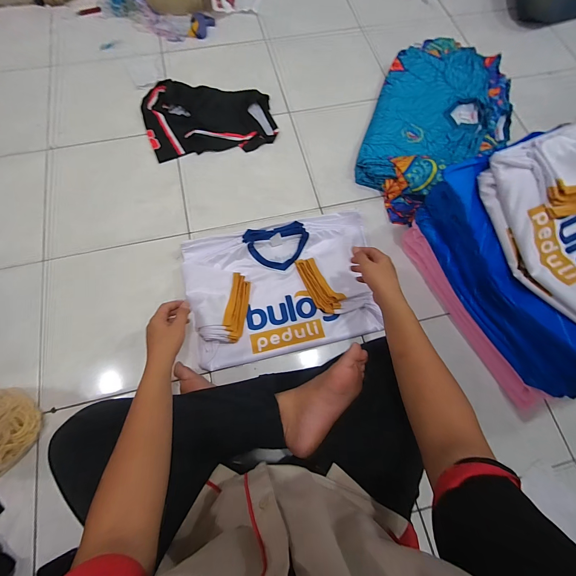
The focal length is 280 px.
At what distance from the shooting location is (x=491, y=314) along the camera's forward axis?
2.164ft

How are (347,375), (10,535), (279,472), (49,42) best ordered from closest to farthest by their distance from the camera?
(279,472), (347,375), (10,535), (49,42)

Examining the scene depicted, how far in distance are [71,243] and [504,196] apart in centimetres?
107.0

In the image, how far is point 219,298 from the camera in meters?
0.725

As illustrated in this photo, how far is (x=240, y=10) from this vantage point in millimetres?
1153

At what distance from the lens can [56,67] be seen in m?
1.045

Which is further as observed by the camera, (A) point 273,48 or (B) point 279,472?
(A) point 273,48

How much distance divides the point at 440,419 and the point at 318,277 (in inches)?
16.44

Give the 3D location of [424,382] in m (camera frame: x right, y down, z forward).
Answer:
(0.229, 0.160, 0.477)

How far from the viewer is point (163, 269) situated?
0.772m

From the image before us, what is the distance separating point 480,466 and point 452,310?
1.607 feet

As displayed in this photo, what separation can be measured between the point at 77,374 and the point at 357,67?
4.476 feet

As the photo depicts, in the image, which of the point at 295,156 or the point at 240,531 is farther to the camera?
the point at 295,156

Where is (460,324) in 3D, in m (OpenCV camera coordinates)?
(0.458, 0.096, 0.753)

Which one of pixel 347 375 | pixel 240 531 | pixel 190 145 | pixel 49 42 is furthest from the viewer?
pixel 49 42

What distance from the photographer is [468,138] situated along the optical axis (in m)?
0.878

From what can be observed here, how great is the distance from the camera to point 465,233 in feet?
2.110

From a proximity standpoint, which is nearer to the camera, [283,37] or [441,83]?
[441,83]

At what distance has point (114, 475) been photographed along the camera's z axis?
15.69 inches

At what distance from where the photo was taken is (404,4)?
130.9 cm

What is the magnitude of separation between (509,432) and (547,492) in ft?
0.440

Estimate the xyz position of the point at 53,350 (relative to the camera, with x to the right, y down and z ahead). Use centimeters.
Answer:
(-58.0, 15.5, 70.2)

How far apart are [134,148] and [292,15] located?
888 millimetres
